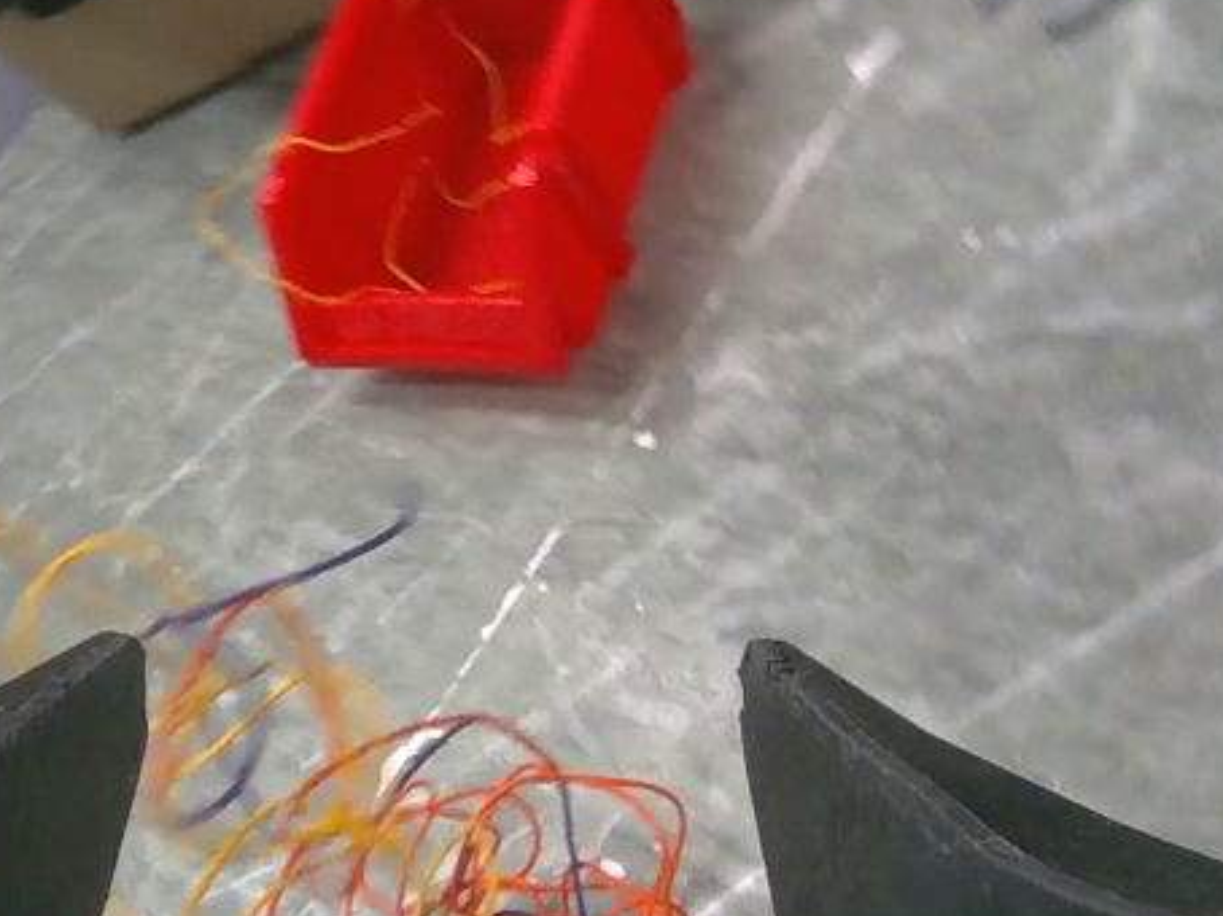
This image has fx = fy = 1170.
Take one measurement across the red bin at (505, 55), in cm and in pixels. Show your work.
Actual span ~ 13.3 cm
Opposite edges: (310, 69), (642, 170)
Span in pixels = sqrt((642 - 310)**2 + (170 - 69)**2) = 347 px
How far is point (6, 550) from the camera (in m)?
0.555
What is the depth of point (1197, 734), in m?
0.286
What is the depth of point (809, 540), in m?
0.357
